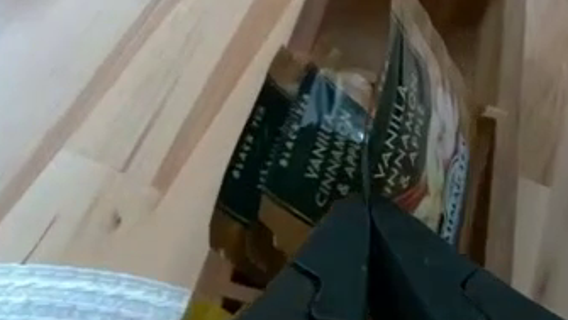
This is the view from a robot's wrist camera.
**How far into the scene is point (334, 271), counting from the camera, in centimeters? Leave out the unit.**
7.3

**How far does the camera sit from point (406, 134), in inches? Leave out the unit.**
4.9

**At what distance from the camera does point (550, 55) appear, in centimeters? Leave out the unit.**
24.9

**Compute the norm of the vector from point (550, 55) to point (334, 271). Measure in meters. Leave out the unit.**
0.222

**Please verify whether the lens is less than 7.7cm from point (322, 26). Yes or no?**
no

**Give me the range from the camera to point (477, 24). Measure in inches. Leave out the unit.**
8.7

